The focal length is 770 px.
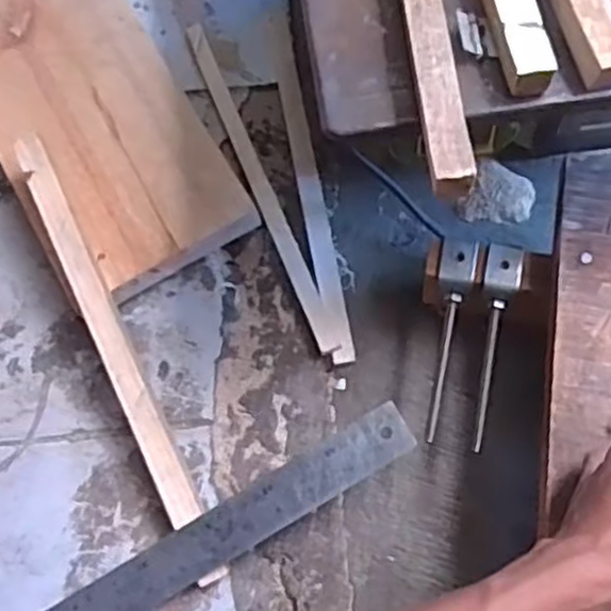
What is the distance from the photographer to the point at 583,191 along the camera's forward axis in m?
0.527

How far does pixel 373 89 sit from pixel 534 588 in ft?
0.862

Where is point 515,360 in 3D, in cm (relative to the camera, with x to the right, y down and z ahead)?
(15.7, 4.1, 56.4)

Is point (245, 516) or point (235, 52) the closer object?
point (245, 516)

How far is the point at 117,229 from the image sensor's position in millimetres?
609

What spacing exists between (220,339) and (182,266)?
68 millimetres

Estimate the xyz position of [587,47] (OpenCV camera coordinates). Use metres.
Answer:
(0.147, -0.135, 0.393)

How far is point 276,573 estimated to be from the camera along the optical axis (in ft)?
1.850

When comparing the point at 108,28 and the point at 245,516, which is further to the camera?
the point at 108,28

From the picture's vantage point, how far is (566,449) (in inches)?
18.34

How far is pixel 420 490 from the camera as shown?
0.571m

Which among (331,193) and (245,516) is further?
(331,193)

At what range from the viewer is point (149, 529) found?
22.24 inches

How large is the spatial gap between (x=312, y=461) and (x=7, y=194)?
13.71 inches

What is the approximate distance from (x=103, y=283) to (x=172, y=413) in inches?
4.36

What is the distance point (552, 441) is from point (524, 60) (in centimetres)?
22.9

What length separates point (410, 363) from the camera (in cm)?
60.7

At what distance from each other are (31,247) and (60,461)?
17.5 cm

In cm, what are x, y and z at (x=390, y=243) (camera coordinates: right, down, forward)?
(7.2, -5.2, 64.6)

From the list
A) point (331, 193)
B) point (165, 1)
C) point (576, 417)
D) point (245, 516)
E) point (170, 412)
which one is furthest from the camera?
point (165, 1)

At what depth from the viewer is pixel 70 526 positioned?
0.567 m

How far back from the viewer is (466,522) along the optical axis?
0.563m

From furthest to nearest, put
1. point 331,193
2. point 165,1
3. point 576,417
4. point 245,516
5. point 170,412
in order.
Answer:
point 165,1 > point 331,193 > point 170,412 > point 245,516 > point 576,417
